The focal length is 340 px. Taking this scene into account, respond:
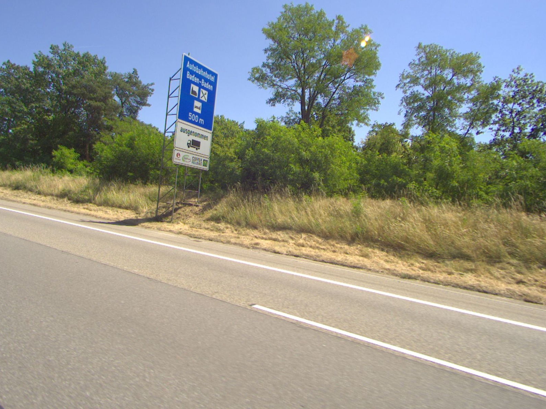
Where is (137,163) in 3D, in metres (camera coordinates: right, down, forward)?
(-10.39, -2.99, 25.44)

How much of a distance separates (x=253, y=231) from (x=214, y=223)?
2518 millimetres

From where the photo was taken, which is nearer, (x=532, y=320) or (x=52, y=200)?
(x=532, y=320)

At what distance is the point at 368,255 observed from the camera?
13262mm

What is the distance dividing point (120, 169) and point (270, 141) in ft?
52.6

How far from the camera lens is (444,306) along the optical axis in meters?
7.97

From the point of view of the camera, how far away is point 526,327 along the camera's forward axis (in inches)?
279

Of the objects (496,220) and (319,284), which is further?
(496,220)

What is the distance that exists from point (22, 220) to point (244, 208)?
10260mm

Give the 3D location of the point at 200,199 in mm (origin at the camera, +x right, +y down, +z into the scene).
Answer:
(-4764, -335, 21997)

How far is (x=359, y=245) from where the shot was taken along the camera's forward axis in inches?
558

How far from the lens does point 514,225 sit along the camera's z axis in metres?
12.7

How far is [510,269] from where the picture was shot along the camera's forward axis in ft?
37.4

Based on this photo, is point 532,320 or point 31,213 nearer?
point 532,320

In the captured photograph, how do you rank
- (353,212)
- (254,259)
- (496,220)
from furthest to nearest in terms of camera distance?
(353,212), (496,220), (254,259)

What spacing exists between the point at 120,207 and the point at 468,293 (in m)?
20.5

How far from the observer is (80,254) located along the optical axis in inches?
314

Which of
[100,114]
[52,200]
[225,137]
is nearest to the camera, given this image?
[52,200]

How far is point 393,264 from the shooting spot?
40.9 ft

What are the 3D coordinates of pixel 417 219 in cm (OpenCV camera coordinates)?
(587, 61, 1400)

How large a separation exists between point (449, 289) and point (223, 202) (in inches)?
502

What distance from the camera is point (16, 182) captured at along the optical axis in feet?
101

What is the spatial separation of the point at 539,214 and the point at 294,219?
33.4 feet
